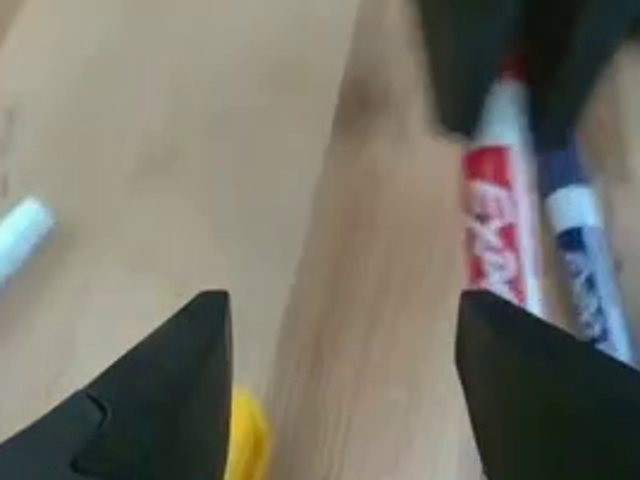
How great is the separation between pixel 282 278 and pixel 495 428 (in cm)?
8.8

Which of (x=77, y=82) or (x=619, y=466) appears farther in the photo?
(x=77, y=82)

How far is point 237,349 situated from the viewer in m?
0.169

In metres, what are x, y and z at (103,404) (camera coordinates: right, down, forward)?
(-0.020, 0.015, 0.072)

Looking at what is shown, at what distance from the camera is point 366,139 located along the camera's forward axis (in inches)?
7.80

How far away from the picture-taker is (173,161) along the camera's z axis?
184 millimetres

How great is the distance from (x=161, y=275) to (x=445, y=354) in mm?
66

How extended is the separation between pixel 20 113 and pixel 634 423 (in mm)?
155

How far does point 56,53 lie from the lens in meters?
0.189

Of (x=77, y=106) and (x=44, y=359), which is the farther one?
(x=77, y=106)

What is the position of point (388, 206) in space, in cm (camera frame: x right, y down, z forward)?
(1.6, -0.8, 19.1)

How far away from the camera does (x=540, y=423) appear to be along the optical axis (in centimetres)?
8.3

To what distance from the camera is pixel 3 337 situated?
0.159m

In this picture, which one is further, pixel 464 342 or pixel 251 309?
pixel 251 309

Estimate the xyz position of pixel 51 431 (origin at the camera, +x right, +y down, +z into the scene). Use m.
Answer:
(-0.023, 0.016, 0.066)

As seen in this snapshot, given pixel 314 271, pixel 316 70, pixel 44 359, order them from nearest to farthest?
pixel 44 359
pixel 314 271
pixel 316 70

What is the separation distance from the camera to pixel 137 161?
0.182 metres

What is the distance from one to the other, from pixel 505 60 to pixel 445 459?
89 mm

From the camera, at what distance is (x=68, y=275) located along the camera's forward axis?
0.167 m

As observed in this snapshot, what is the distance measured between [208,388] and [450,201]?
122mm

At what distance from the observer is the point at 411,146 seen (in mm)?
200

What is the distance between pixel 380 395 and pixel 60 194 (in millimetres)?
84

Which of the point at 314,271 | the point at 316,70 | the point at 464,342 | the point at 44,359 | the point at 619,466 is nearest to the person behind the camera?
the point at 619,466
